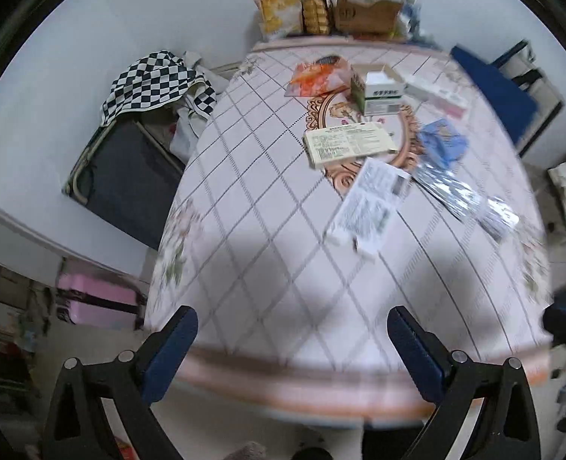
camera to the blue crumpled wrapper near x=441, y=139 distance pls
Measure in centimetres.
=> 30.1
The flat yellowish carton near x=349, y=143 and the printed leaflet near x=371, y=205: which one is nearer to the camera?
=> printed leaflet
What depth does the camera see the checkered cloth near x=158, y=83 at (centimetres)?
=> 76.4
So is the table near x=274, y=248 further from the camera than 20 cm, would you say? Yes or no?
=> Yes.
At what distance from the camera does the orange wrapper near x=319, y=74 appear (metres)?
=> 0.393
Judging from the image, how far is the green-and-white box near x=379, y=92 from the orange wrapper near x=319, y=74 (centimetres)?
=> 14.1
